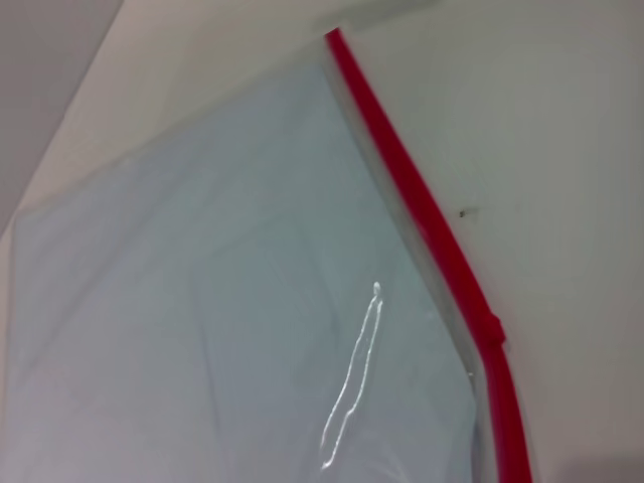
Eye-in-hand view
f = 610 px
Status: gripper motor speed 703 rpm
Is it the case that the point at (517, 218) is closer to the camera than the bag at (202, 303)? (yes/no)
yes
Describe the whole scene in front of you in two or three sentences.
A translucent, pale plastic pouch lies on a plain light-coloured surface. A red strip, which looks like a zip closure with a slider, runs along one edge of it. Light glints off the plastic, and a small dark speck is visible on the surface nearby.
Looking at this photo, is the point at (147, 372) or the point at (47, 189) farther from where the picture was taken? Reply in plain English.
The point at (47, 189), by depth.
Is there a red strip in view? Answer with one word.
Yes
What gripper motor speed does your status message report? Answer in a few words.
703 rpm
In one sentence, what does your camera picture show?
It shows a clear plastic pouch with a red strip along its edge, lying on a pale surface.
